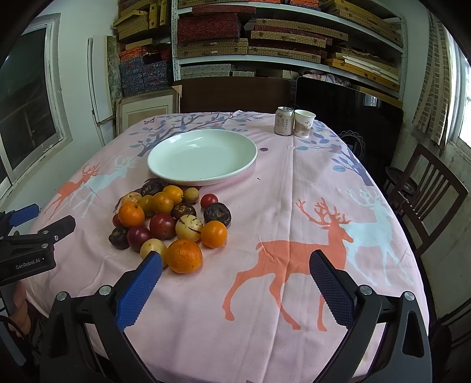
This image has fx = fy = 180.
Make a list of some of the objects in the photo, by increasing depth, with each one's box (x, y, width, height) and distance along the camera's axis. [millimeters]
1. orange fruit: [165, 240, 38, 33], 197 mm
2. pale yellow fruit: [140, 238, 27, 27], 213 mm
3. dark purple wrinkled fruit: [108, 227, 22, 23], 231 mm
4. orange fruit: [200, 221, 27, 27], 236 mm
5. pale yellow fruit: [175, 214, 28, 28], 239 mm
6. orange fruit: [118, 202, 27, 26], 243 mm
7. orange fruit: [152, 192, 22, 22], 267 mm
8. dark purple wrinkled fruit: [203, 202, 28, 25], 275 mm
9. dark purple wrinkled fruit: [170, 202, 27, 18], 280 mm
10. orange fruit: [138, 195, 17, 21], 282 mm
11. orange fruit: [120, 192, 22, 12], 289 mm
12. red cherry tomato: [200, 194, 18, 15], 296 mm
13. orange fruit: [162, 185, 22, 20], 300 mm
14. dark purple wrinkled fruit: [140, 178, 26, 19], 327 mm
15. large white plate: [147, 129, 110, 57], 431 mm
16. paper cup: [293, 110, 23, 28], 506 mm
17. beverage can: [274, 107, 20, 29], 522 mm
18. picture frame: [116, 87, 65, 49], 1223 mm

